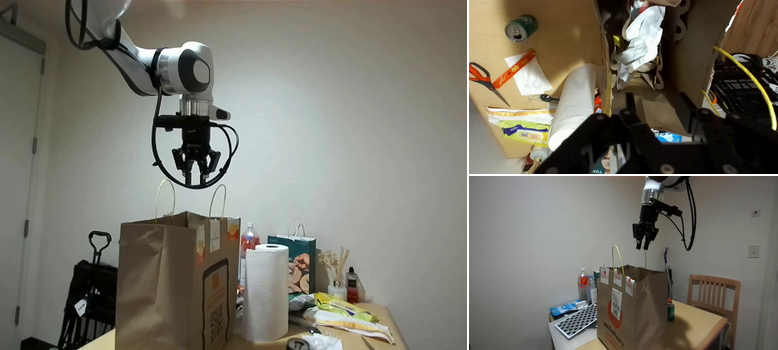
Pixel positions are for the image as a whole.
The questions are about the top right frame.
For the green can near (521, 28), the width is 0.06 m.
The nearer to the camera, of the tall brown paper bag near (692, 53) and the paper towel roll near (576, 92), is the tall brown paper bag.
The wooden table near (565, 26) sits 0.57 m from the camera.
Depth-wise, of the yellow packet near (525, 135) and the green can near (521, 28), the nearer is the green can.
